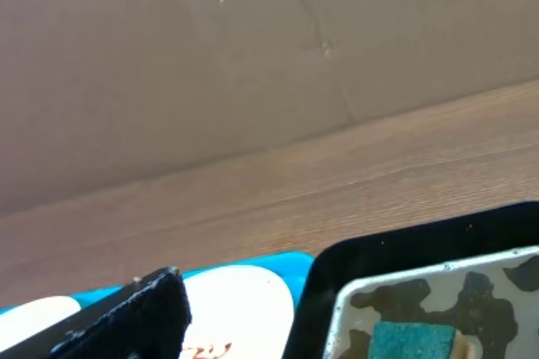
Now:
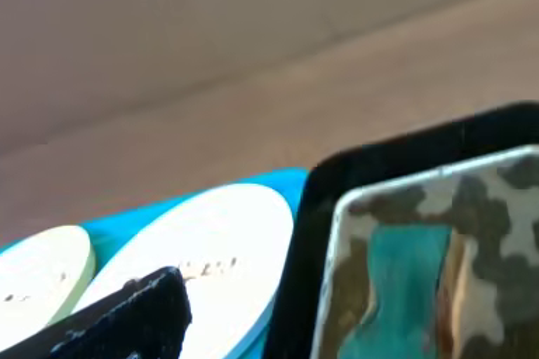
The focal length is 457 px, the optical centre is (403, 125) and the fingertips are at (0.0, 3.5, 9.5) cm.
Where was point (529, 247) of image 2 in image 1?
[535, 355]
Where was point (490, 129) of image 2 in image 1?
[497, 227]
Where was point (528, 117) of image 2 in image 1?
[535, 216]
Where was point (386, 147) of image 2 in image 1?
[393, 239]
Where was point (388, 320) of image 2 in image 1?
out of view
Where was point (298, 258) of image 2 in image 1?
[296, 350]
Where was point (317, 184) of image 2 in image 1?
[321, 272]
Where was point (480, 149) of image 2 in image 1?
[487, 246]
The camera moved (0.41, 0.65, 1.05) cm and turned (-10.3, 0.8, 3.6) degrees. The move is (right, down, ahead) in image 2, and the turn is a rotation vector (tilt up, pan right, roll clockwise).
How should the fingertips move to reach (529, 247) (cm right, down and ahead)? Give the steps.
Match in image 1: (535, 355)
Lens distortion: small
With the camera's turn undone = (535, 355) rotated by (10.3, -0.8, -3.6) degrees = (530, 251)
Parallax in y = 251 - 247 = 4 px, too small to triangulate
Depth ≈ 27.4 cm
Right of the camera = (x - centre x) · depth / focal length = (529 - 403) · 27.4 / 457 = 7.6 cm
Down from the camera = (y - centre y) · depth / focal length = (247 - 125) · 27.4 / 457 = 7.3 cm
Offset = (right, down, depth) - fingertips = (7.6, 7.3, 27.4) - (0.0, 3.5, 9.5) = (7.6, 3.8, 17.9) cm
If I closed now, would that point be between the fingertips? no
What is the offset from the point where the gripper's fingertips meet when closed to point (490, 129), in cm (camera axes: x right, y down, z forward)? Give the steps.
Match in image 1: (497, 227)
Lens distortion: small
With the camera's turn undone = (497, 227) rotated by (10.3, -0.8, -3.6) degrees = (492, 137)
Parallax in y = 137 - 129 = 8 px, too small to triangulate
Depth ≈ 33.2 cm
Right of the camera = (x - centre x) · depth / focal length = (490 - 403) · 33.2 / 457 = 6.3 cm
Down from the camera = (y - centre y) · depth / focal length = (129 - 125) · 33.2 / 457 = 0.3 cm
Offset = (right, down, depth) - fingertips = (6.3, 0.3, 33.2) - (0.0, 3.5, 9.5) = (6.3, -3.2, 23.7) cm
If I closed now, would that point be between the fingertips? no
